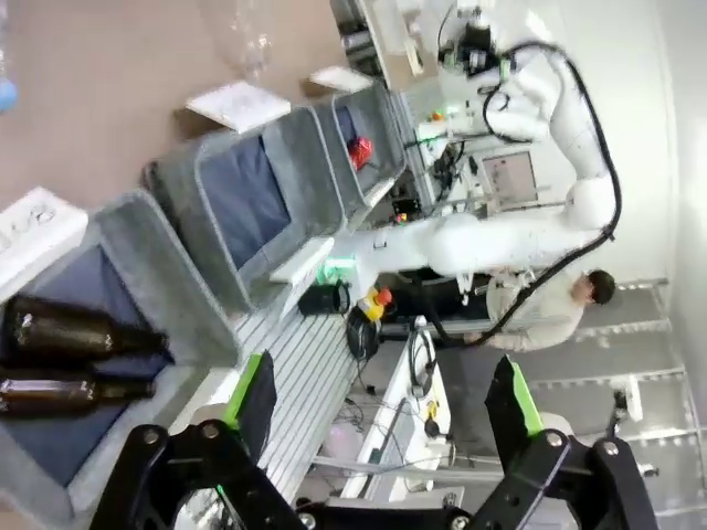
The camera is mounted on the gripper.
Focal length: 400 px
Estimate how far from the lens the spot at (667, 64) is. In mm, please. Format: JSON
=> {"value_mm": 2044}
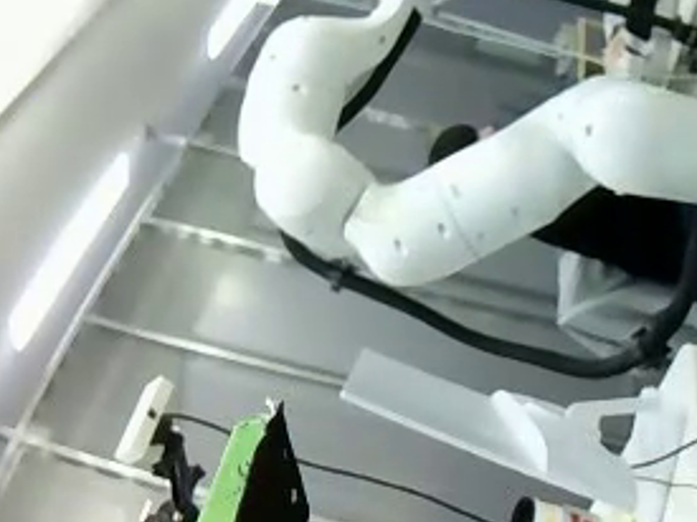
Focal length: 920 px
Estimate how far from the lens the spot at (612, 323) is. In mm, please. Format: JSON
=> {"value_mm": 2249}
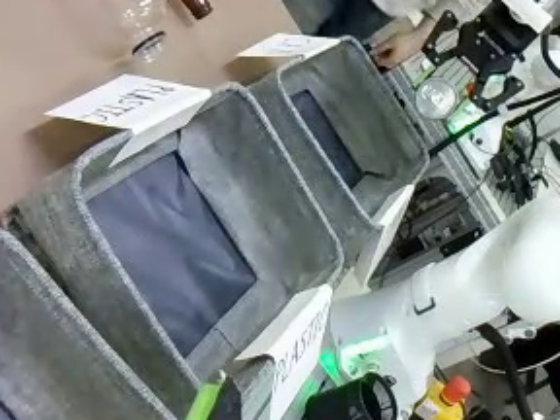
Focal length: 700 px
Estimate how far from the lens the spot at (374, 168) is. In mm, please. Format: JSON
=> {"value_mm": 1044}
